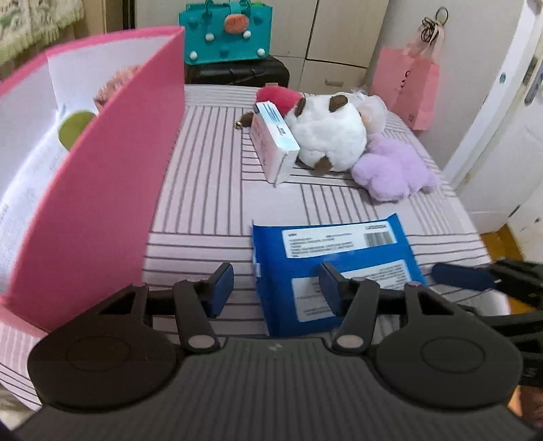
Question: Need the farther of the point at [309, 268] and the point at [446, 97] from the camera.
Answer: the point at [446, 97]

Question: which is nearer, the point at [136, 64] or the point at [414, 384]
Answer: the point at [414, 384]

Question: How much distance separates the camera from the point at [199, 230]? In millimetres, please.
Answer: 186 mm

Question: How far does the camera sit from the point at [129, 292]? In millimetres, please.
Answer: 87 mm

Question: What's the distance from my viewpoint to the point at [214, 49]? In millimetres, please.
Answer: 686 mm

